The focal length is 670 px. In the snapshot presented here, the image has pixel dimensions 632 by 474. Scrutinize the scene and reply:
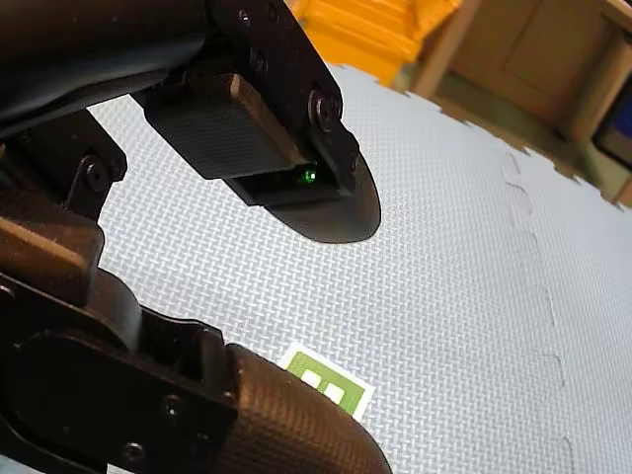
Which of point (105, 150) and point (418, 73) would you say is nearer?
point (105, 150)

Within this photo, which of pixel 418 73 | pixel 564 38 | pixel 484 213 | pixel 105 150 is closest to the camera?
pixel 105 150

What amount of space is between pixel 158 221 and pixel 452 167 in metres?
0.23

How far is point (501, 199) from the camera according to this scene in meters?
0.43

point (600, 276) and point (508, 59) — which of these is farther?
point (508, 59)

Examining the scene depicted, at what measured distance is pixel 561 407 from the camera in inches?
11.96

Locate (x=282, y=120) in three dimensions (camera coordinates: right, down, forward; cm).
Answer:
(0.1, -2.6, 11.7)

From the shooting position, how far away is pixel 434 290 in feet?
1.09

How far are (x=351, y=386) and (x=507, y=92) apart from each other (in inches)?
103.12

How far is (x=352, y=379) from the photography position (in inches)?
8.92

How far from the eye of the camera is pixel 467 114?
90.37 inches

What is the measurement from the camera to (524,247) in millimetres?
398

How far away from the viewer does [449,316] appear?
324 mm

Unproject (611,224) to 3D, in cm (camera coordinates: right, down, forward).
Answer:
(27.5, -3.7, 47.7)

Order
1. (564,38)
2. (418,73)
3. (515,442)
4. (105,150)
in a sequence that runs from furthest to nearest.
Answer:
1. (564,38)
2. (418,73)
3. (515,442)
4. (105,150)

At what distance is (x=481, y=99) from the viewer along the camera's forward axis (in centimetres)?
244.9

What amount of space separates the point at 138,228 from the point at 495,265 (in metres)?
0.20

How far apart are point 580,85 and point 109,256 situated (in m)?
2.62

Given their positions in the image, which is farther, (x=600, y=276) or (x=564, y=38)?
(x=564, y=38)

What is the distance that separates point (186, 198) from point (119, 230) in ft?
0.14

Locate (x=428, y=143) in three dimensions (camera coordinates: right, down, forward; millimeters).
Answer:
(106, -87, 449)

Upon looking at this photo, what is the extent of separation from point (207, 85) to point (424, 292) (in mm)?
243

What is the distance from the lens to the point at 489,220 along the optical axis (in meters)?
0.40
